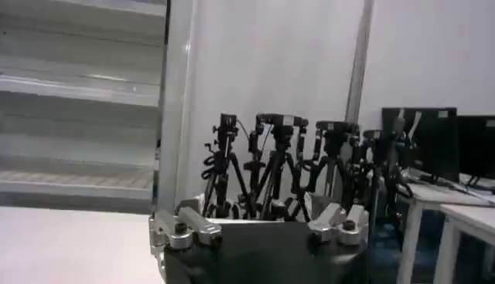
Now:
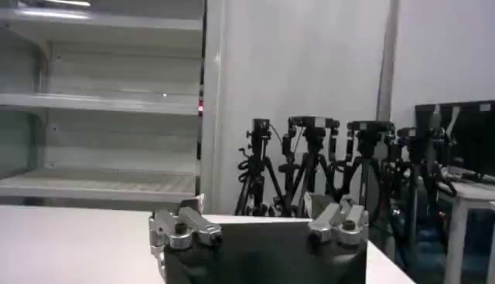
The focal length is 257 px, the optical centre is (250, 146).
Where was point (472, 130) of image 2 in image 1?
[431, 135]
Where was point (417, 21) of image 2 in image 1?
[387, 25]
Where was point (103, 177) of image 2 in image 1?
[53, 169]
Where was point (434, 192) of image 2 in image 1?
[393, 193]
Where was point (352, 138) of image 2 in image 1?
[320, 137]
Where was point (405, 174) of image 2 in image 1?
[368, 174]
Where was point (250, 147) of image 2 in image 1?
[216, 142]
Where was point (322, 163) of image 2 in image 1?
[289, 162]
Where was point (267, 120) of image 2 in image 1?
[234, 116]
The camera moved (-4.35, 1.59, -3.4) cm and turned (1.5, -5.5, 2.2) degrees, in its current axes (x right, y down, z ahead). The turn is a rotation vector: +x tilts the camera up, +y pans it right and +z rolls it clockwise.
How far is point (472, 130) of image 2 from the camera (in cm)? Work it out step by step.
Match in image 1: (431, 135)
Lens distortion: small
Without the rotation = (431, 135) rotated by (-1.5, 5.5, -2.2) degrees = (470, 133)
Disparity in y = 133 - 130 = 3 px, too small to triangulate
Estimated depth ~ 125.2 cm
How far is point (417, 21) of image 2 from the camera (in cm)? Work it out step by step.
Match in image 1: (387, 25)
Lens distortion: small
Without the rotation = (387, 25) rotated by (-1.5, 5.5, -2.2) degrees = (413, 21)
Disparity in x = 413 - 417 = -4 px, too small to triangulate
Estimated depth ~ 162.8 cm
